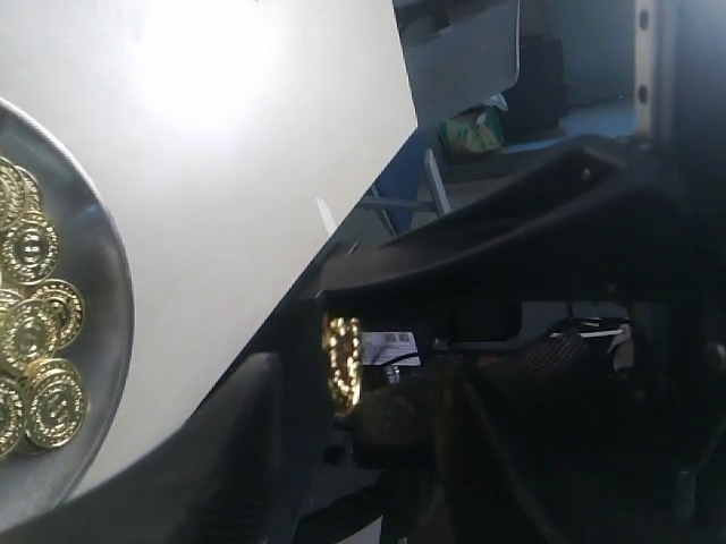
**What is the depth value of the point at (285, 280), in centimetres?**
Somewhere near 47.0 cm.

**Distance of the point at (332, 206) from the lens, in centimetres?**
I'd estimate 56.7 cm.

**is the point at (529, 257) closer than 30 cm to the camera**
yes

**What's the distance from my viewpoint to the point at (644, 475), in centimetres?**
I'd estimate 13.1 cm.

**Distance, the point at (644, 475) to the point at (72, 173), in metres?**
Roughly 0.267 m in a straight line.

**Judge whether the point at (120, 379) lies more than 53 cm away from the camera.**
no

